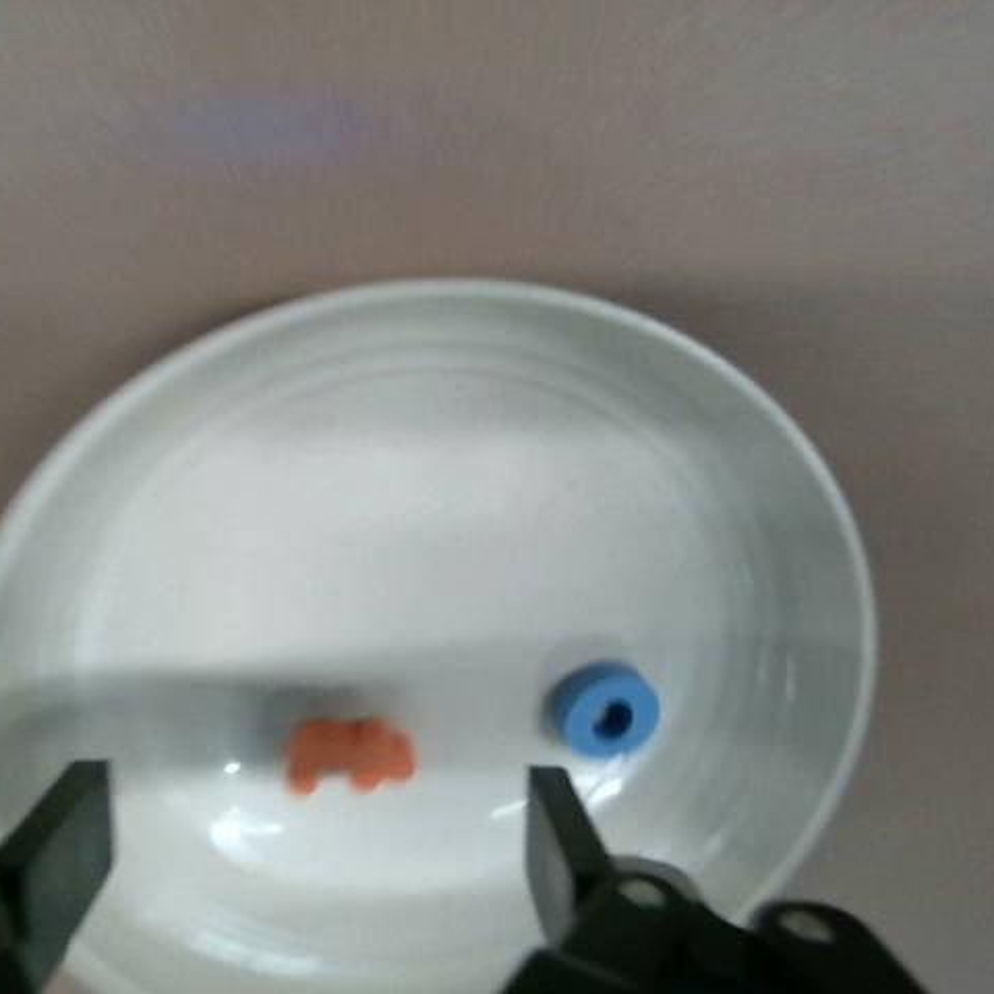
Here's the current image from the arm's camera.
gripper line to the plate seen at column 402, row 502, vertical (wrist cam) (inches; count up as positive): +2
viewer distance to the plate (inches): 7
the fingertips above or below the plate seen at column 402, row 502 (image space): below
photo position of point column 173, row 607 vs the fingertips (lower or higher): higher
